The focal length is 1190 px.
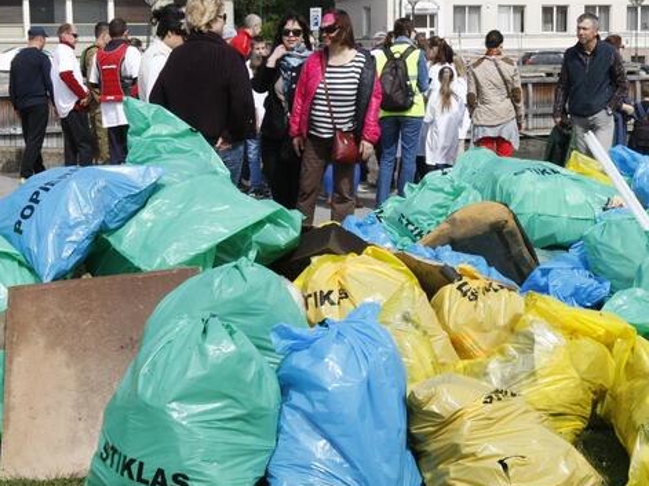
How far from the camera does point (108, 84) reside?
11383mm

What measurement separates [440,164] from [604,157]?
361 cm

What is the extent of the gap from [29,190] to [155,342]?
1746 mm

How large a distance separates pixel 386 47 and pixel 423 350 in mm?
6668

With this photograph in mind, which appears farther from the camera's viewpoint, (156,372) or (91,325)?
(91,325)

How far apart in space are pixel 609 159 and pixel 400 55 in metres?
3.15

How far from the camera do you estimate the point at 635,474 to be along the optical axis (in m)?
3.96

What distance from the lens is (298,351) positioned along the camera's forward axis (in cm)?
413

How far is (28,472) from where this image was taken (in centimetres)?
435

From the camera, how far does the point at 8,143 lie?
53.3ft

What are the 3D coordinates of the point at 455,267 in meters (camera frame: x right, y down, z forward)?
(0.62, 0.12, 5.58)

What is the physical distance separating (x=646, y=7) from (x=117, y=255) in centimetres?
6465

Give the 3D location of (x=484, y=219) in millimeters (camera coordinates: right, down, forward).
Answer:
(839, -123, 6213)

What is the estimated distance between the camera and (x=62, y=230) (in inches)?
204

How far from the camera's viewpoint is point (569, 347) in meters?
4.60

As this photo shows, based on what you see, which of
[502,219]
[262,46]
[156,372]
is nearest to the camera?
[156,372]

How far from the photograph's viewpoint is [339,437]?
12.8 feet

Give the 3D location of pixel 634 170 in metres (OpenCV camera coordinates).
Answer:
(2.14, -0.50, 8.12)

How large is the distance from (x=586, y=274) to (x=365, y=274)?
4.78 feet

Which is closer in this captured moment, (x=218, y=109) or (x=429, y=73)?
(x=218, y=109)

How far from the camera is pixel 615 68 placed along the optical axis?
402 inches

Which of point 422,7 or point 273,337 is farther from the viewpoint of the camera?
point 422,7

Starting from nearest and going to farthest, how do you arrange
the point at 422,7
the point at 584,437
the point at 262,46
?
the point at 584,437, the point at 262,46, the point at 422,7
